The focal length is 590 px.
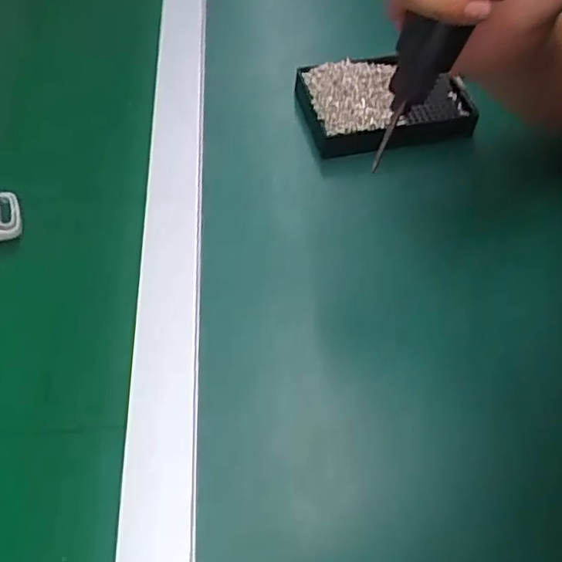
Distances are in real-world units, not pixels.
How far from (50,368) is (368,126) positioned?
321 mm

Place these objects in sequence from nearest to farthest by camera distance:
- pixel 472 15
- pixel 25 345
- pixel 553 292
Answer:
pixel 472 15 → pixel 25 345 → pixel 553 292

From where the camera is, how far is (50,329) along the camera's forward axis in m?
0.477

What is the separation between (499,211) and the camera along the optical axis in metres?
0.505

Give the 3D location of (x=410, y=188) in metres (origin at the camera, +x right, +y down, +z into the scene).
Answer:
(0.107, -0.076, 0.490)

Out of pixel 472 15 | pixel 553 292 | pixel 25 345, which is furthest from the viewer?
pixel 553 292

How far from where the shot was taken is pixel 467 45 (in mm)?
295

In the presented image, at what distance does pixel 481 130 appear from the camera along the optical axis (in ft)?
1.638

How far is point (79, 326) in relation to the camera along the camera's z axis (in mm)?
490

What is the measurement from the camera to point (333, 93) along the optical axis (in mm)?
495

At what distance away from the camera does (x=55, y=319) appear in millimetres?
481

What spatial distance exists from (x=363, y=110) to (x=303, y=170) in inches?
2.81

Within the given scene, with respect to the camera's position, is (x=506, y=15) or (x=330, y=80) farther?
(x=330, y=80)

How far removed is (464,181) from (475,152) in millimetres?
29

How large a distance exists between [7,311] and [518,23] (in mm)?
397

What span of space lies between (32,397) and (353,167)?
0.316m

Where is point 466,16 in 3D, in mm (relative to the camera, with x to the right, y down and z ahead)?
(86, -122, 272)

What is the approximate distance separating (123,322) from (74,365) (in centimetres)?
5.5

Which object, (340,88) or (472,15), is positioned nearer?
(472,15)

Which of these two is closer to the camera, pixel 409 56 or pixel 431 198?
pixel 409 56

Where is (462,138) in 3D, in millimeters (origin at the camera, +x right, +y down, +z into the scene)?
(155, -121, 504)

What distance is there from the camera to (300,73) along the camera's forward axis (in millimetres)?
511

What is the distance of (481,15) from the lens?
27.2cm
